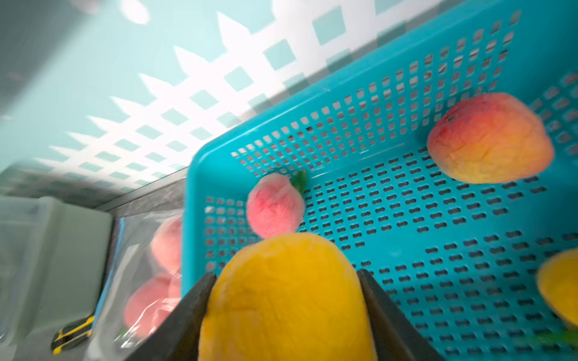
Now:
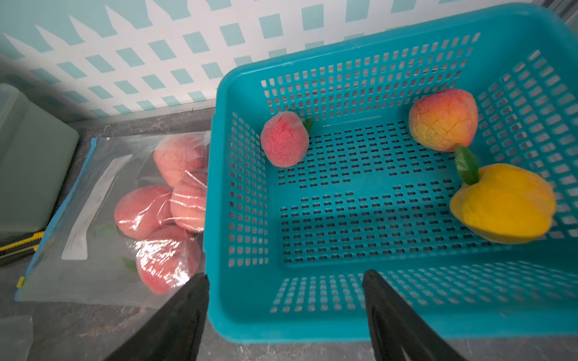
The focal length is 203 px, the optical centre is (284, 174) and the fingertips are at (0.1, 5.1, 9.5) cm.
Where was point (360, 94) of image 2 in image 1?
[355, 133]
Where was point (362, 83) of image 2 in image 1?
[353, 122]
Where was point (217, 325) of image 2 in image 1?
out of view
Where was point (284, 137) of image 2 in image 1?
[266, 217]
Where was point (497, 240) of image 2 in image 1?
out of view
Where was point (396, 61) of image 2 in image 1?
[389, 87]
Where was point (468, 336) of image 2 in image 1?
out of view
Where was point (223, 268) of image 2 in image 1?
out of view
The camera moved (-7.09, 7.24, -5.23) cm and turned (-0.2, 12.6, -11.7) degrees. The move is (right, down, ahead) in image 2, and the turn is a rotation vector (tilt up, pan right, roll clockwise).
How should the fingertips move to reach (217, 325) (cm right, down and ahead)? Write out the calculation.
Match in image 1: out of view, so can't triangulate
Depth ≈ 15.7 cm
Right of the camera ≈ -5.2 cm
Down from the camera ≈ 10.9 cm
Offset = (right, down, depth) − fingertips = (-5.2, 10.9, 15.7) − (0.1, 5.1, 9.5) = (-5.3, 5.8, 6.2) cm
Between the fingers? no
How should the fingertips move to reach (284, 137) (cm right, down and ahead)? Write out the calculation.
Match in image 1: (266, 217)
Lens distortion: small
Without the rotation = (266, 217) rotated by (0.2, -12.6, 11.7) degrees = (211, 209)
Shift in x = 211 − 284 = -73 px
Pixels from centre = 211 − 284 = -73 px
Depth = (focal length × move right − pixels from centre × move ahead) ÷ shift = (203 × (-7.09) − (-73) × (-5.23)) ÷ (-73) = (-1439.27 − 381.79) ÷ (-73) = -1821.06 ÷ (-73) = 24.9 cm
Right of the camera ≈ 0.0 cm
Down from the camera ≈ -4.3 cm
Offset = (right, down, depth) − fingertips = (0.0, -4.3, 24.9) − (0.1, 5.1, 9.5) = (-0.1, -9.4, 15.4) cm
Between the fingers? no
